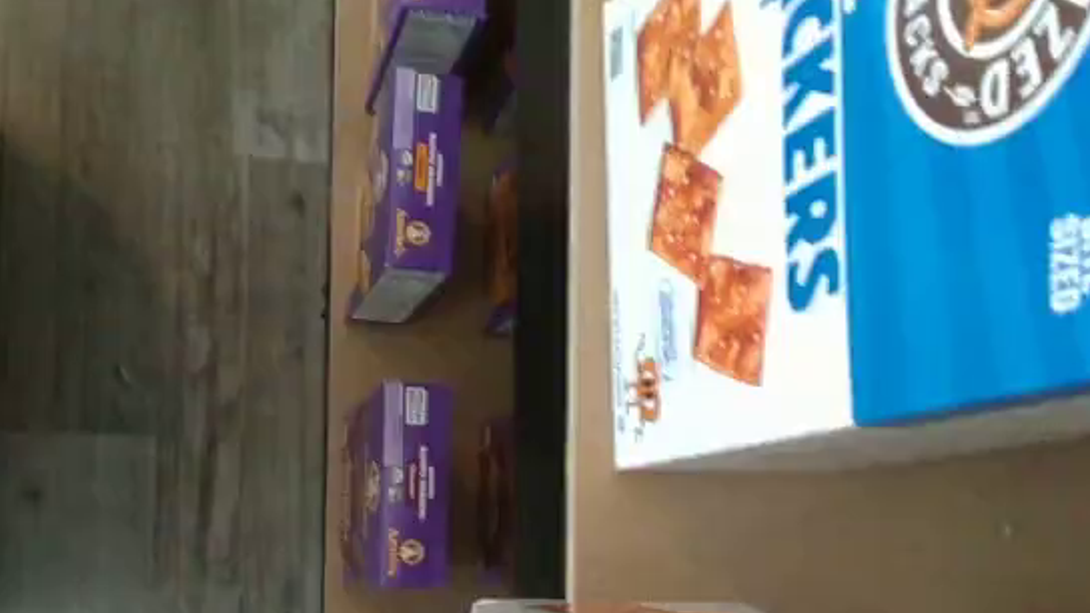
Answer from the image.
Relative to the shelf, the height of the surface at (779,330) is one hundred seven millimetres.
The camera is three hundred forty millimetres above the shelf.
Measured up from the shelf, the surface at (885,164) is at one hundred forty-seven millimetres.
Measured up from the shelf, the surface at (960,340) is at one hundred sixty-six millimetres.
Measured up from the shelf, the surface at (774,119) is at one hundred nine millimetres.
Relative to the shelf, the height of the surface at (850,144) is one hundred thirty-six millimetres.
